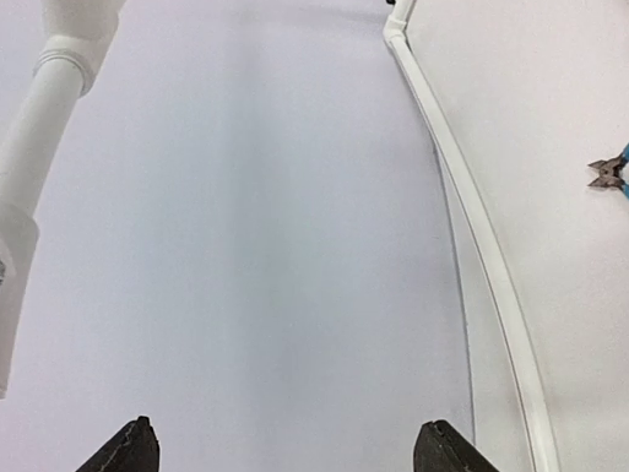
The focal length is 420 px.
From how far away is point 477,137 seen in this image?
47.4 centimetres

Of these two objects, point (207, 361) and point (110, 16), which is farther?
point (207, 361)

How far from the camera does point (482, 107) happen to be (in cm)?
46.2

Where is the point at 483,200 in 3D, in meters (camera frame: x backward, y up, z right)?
(-0.465, 0.041, 0.199)

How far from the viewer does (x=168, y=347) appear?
16.69 inches

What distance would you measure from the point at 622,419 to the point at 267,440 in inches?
13.51

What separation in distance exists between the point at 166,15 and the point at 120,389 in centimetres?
58.0

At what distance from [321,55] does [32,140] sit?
586 mm

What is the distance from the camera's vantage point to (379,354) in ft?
1.564

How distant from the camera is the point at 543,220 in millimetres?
364

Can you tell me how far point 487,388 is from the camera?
43.2 centimetres

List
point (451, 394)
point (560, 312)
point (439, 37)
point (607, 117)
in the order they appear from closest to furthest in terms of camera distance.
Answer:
point (607, 117) < point (560, 312) < point (451, 394) < point (439, 37)

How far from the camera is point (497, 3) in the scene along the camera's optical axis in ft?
1.356

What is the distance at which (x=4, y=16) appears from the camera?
0.533m

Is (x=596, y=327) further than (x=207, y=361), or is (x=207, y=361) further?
(x=207, y=361)

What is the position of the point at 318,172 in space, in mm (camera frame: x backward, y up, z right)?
(-554, 85, 5)

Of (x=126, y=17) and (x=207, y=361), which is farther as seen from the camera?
(x=126, y=17)

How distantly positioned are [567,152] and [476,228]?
0.150 m

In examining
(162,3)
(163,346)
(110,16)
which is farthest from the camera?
(162,3)

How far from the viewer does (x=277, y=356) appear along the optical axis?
1.477 ft

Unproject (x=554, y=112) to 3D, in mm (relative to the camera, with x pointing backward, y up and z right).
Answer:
(-345, 117, 231)

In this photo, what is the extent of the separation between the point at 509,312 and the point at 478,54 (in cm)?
30.8

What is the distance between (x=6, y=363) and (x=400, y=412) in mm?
436
